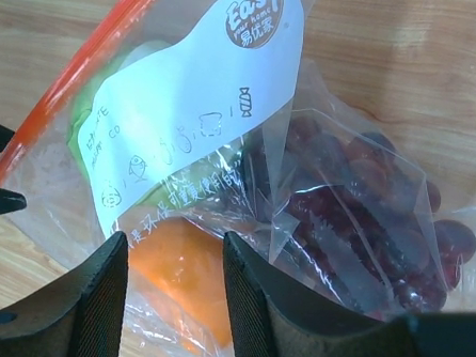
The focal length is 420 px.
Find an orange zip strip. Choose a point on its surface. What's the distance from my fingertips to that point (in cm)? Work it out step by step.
Where the fingertips would meet: at (175, 243), depth ≈ 14.9 cm
Orange zip strip: at (137, 1), depth ≈ 18.9 cm
Ahead = object depth - fingertip depth = 18.9 - 14.9 = 4.0 cm
Right of the fingertips ≈ -1.8 cm
Down from the fingertips ≈ -10.5 cm
Distance = √(ahead² + right² + down²) = √(4.0² + (-1.8)² + (-10.5)²) = 11.4 cm
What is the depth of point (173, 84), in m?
0.17
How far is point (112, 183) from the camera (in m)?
0.19
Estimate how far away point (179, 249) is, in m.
0.22
